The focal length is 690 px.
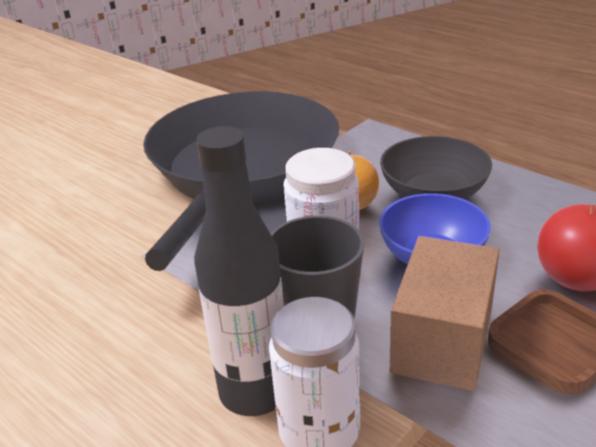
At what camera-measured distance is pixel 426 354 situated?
21.51 inches

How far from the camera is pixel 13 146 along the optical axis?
0.956 metres

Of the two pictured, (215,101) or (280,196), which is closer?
(280,196)

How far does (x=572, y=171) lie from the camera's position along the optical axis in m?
2.513

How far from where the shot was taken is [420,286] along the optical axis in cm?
55.4

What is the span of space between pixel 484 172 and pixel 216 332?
1.325ft

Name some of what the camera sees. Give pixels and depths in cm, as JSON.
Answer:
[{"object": "jar", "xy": [316, 373], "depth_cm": 45.4}, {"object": "pan", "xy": [266, 148], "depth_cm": 89.9}, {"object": "box", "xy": [443, 312], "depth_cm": 52.8}, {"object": "bowl", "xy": [431, 223], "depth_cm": 72.7}]

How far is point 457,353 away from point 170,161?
0.481 m

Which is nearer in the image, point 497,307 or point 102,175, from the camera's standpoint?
point 497,307

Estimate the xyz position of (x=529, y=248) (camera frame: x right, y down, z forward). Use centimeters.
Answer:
(23.4, 2.5, 70.0)

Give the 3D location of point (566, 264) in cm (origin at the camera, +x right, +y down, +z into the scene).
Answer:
(23.6, 3.6, 60.8)

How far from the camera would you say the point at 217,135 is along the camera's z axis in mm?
442

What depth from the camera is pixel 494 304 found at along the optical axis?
63.5cm

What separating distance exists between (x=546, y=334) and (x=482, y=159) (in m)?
0.255

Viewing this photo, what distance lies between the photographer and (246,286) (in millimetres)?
472

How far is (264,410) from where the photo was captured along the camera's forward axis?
0.544 meters

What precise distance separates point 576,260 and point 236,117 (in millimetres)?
510

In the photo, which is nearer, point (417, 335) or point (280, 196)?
point (417, 335)
